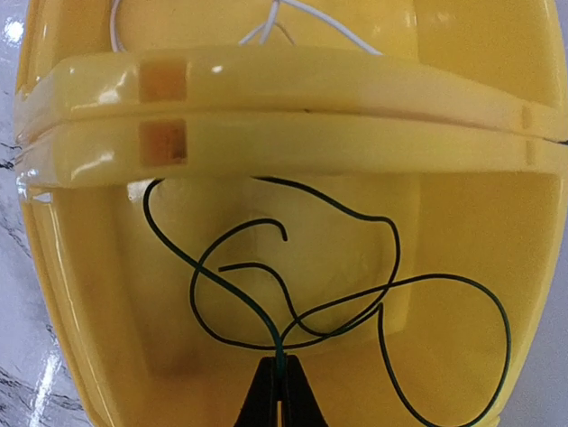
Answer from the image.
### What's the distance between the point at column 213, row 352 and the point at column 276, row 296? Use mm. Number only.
41

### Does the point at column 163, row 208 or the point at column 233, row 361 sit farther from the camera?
point at column 233, row 361

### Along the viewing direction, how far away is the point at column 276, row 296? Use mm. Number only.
138

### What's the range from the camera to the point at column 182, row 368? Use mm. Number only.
132

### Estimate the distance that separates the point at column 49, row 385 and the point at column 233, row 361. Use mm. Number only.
107

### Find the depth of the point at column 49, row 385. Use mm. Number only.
117

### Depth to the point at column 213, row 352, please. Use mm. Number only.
135

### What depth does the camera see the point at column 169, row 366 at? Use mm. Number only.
130

